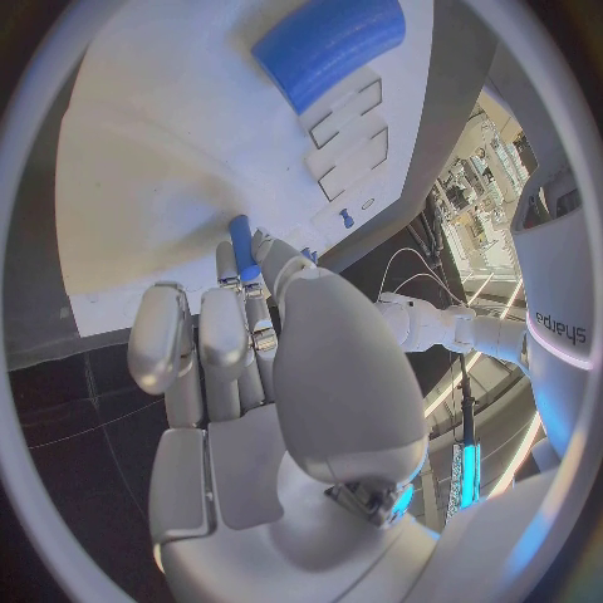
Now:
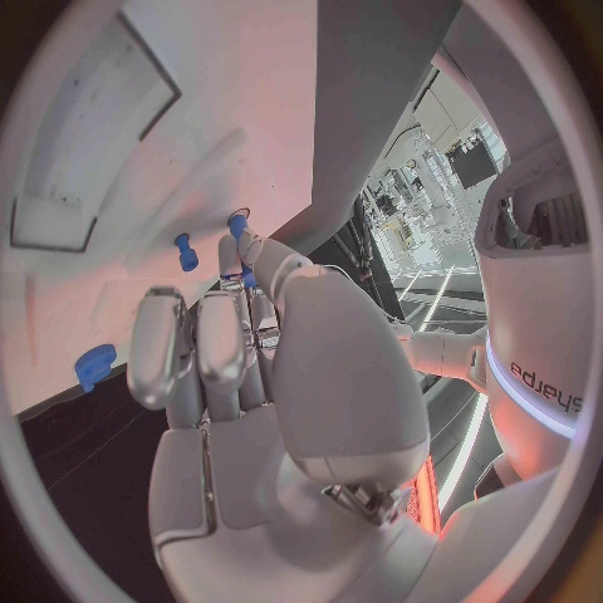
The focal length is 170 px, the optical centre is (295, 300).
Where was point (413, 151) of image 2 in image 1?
[481, 139]
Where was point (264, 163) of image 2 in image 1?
[384, 175]
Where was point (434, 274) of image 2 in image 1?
[506, 279]
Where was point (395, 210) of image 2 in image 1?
[466, 203]
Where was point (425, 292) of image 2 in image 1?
[496, 298]
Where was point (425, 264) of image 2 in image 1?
[497, 267]
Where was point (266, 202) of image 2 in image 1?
[378, 195]
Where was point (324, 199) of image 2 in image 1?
[407, 194]
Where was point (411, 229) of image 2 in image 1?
[483, 225]
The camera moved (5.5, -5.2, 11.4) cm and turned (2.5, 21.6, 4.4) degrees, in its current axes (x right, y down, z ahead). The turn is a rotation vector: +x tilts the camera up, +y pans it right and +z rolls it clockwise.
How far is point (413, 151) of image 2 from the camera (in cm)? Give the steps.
Match in image 1: (481, 139)
Lens distortion: too large to triangulate
Depth ≈ 150.3 cm
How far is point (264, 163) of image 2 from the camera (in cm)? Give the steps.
Match in image 1: (384, 175)
Lens distortion: too large to triangulate
Depth ≈ 10.9 cm
